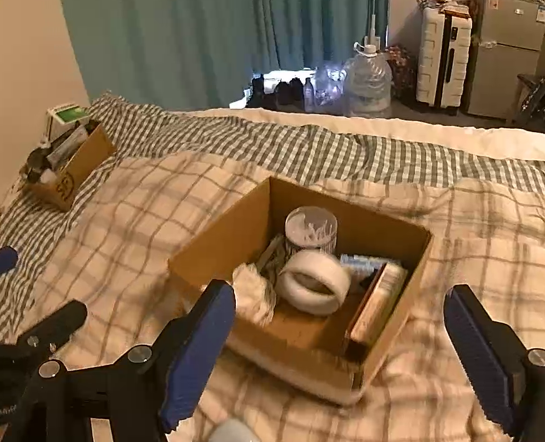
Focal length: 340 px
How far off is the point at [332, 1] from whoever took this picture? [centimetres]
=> 190.6 cm
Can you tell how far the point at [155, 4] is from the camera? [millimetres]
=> 1178 mm
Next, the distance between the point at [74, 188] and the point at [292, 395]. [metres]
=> 0.624 m
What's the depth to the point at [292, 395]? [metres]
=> 0.318 m
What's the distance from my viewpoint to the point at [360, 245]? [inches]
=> 15.7 in
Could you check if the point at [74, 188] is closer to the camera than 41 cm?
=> no
